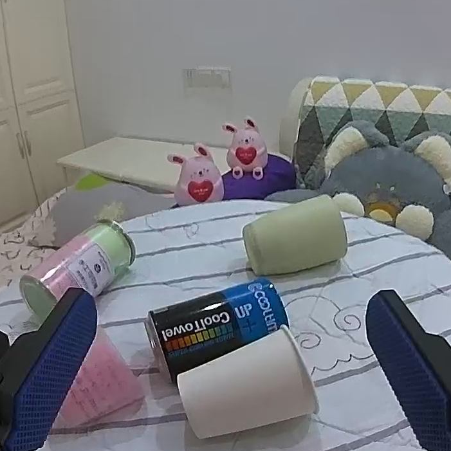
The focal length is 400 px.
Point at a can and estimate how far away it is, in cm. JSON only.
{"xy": [188, 334], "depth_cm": 29.5}
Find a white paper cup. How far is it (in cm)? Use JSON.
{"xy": [262, 383], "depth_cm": 24.1}
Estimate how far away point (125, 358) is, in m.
0.34
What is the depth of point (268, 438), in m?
0.25
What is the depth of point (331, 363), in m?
0.31
